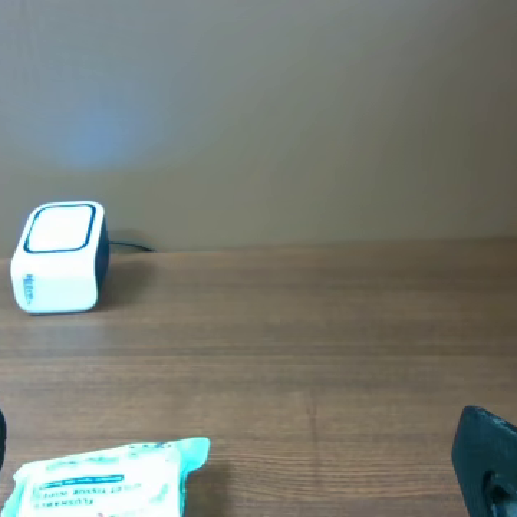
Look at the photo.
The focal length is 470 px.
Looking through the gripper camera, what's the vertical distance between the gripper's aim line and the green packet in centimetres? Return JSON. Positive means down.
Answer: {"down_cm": 15.6}
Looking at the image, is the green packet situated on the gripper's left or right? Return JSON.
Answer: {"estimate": "left"}
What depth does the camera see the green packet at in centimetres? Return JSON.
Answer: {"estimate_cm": 26.5}
